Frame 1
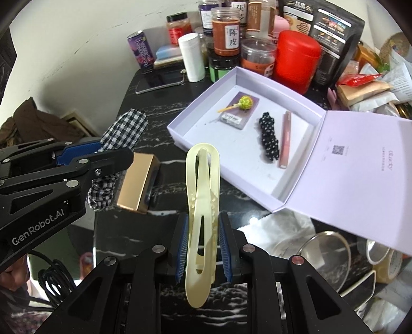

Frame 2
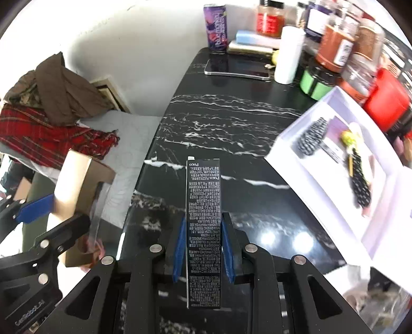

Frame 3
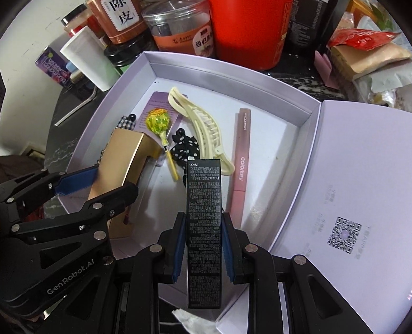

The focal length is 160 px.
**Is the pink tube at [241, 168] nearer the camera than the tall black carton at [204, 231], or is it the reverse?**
the tall black carton

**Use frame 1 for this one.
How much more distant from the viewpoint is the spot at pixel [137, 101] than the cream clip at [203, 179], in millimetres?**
288 mm

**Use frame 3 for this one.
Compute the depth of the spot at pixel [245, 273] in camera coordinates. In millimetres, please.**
62 mm

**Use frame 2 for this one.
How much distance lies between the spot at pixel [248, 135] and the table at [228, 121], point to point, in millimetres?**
43 mm

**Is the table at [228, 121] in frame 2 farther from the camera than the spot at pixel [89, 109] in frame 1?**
no

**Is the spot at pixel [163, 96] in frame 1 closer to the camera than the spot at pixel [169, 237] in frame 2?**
no

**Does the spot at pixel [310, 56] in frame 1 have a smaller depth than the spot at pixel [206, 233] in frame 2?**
no

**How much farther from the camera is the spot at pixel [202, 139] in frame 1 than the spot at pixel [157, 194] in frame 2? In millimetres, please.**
87 mm

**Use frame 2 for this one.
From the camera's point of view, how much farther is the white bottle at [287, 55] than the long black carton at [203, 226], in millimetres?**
122 mm

